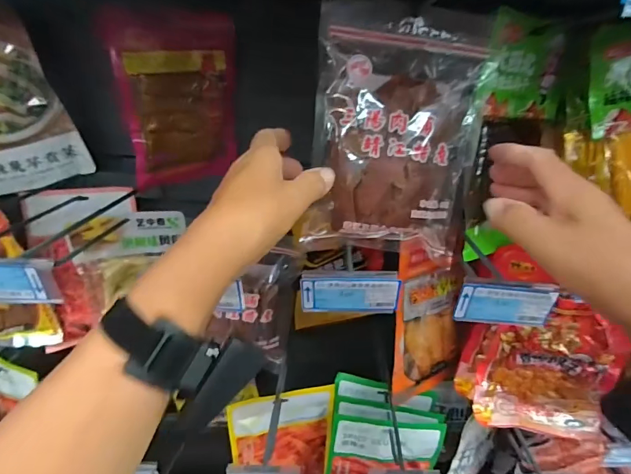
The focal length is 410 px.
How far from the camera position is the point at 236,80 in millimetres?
597

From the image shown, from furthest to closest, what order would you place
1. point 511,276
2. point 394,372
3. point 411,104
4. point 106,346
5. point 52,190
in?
point 52,190 > point 394,372 > point 511,276 > point 411,104 > point 106,346

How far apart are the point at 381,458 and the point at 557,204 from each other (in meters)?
0.443

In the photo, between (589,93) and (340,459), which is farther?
(340,459)

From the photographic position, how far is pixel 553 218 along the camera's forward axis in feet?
0.899

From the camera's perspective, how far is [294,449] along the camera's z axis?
0.639 meters

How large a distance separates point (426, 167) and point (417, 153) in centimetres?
1.9

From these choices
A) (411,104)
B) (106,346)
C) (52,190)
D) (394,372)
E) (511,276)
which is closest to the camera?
(106,346)

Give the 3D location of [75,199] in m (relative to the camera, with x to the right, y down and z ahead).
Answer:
(-0.375, -0.058, 0.654)

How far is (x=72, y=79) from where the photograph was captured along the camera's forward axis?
57.1 centimetres

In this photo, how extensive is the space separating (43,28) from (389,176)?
1.572 feet

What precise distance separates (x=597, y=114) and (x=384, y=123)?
28.2 centimetres

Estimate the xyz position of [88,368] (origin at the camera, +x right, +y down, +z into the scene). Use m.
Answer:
(-0.122, 0.071, 0.223)

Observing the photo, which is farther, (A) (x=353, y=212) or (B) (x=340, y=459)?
(B) (x=340, y=459)

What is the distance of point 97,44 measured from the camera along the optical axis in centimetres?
51.4

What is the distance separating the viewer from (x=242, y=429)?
1.957 ft

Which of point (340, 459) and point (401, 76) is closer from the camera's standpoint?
point (401, 76)

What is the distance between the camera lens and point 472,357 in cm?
57.8

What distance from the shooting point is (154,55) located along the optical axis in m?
0.532

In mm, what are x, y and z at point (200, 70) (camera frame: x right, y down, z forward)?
(-158, -228, 571)

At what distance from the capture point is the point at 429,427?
562 millimetres

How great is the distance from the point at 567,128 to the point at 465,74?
0.713ft

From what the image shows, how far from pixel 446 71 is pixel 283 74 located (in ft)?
0.872
